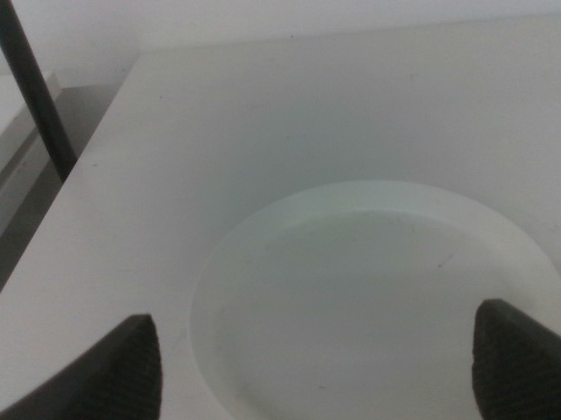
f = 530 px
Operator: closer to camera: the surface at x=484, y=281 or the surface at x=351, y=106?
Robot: the surface at x=484, y=281
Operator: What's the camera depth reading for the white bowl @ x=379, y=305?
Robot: 27.6cm
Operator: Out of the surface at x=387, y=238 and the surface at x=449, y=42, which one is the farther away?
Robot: the surface at x=449, y=42
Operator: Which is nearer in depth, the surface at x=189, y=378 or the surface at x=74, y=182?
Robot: the surface at x=189, y=378
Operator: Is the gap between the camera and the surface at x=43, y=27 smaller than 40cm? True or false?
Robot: false
